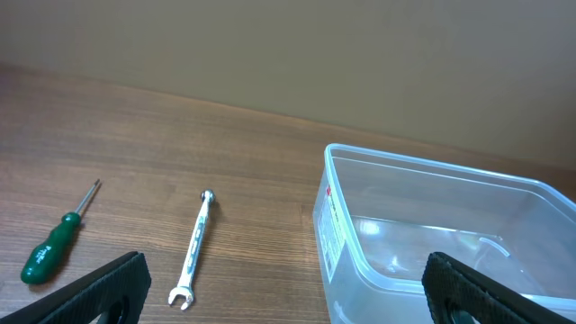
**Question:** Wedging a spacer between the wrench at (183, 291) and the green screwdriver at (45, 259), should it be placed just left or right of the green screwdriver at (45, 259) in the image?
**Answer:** Right.

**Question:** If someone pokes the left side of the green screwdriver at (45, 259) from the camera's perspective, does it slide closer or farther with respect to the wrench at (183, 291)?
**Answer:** Closer.

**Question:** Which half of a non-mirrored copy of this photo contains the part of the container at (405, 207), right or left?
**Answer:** Right.

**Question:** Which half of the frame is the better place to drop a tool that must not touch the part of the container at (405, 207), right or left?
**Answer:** Left.

